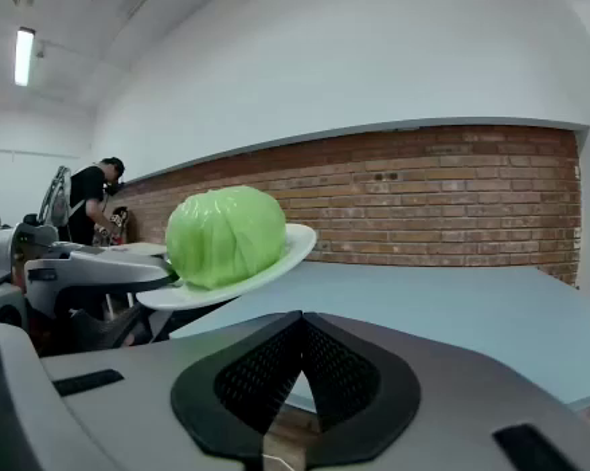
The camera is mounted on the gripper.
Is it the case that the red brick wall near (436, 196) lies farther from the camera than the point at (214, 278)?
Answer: yes
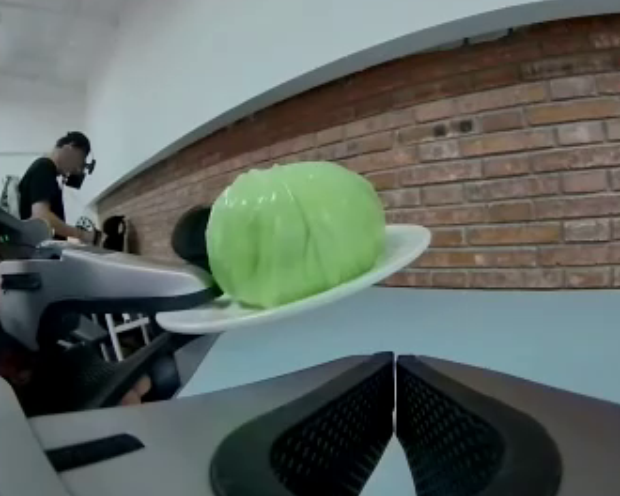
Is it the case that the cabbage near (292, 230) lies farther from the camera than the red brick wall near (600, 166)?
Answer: no
